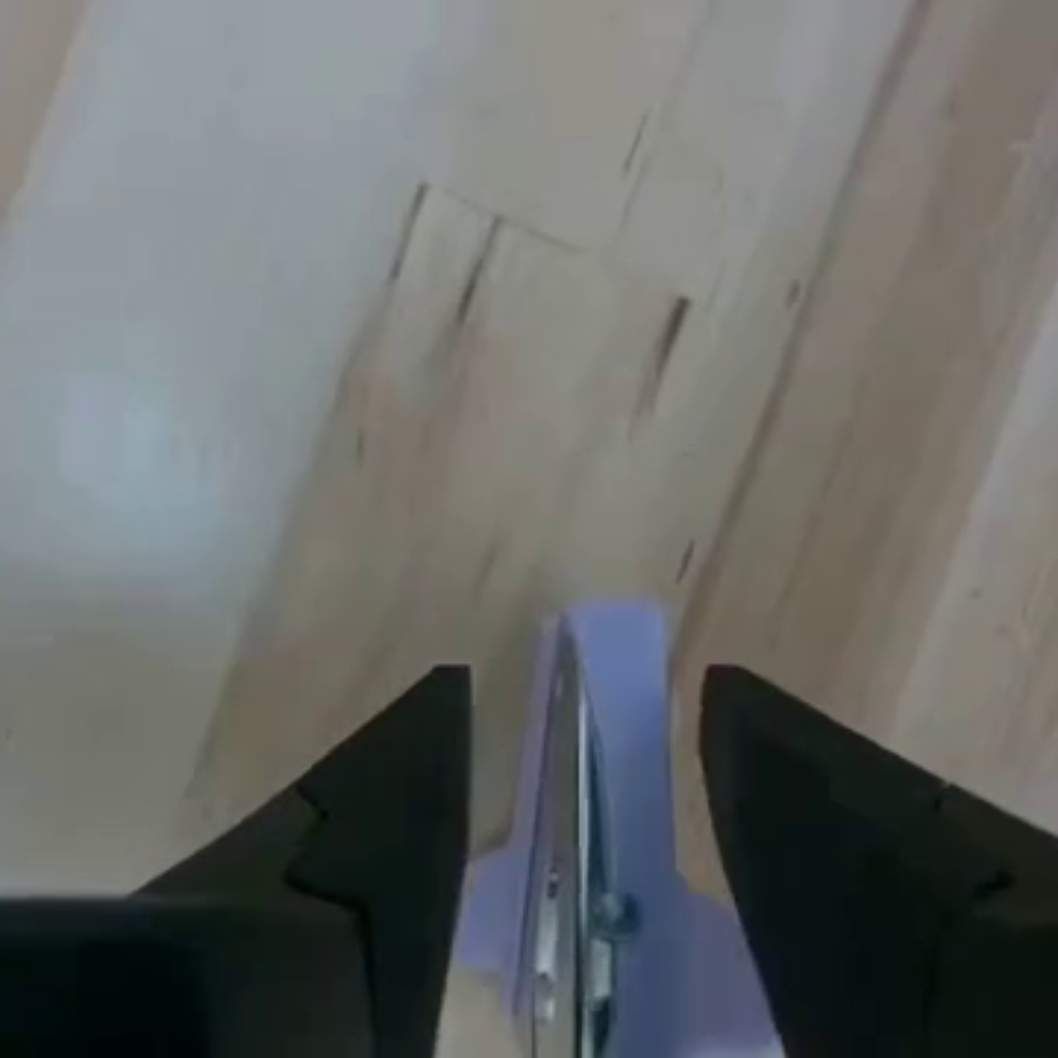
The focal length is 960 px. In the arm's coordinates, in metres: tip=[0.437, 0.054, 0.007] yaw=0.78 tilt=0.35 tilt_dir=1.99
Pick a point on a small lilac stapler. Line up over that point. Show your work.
Small lilac stapler: pixel (586, 771)
Spot straight below the gripper: (593, 704)
Offset right in the picture ≈ -0.003 m
Offset up in the picture ≈ -0.006 m
Picture right, in the arm's axes = (cos(yaw), sin(yaw)) = (cos(0.78), sin(0.78)) = (0.711, 0.703)
Picture up, in the arm's axes = (-sin(yaw), cos(yaw)) = (-0.703, 0.711)
Move = offset right × picture right + offset up × picture up = -0.003 × (0.711, 0.703) + (-0.006) × (-0.703, 0.711) = (0.002, -0.006) m
Goal = tip + move = (0.437, 0.054) + (0.002, -0.006) = (0.439, 0.048) m
Distance to move = √(0.002² + (-0.006)²) = 0.006 m
Lined up before the move (within 0.02 m)? 0.006 < 0.02, so yes
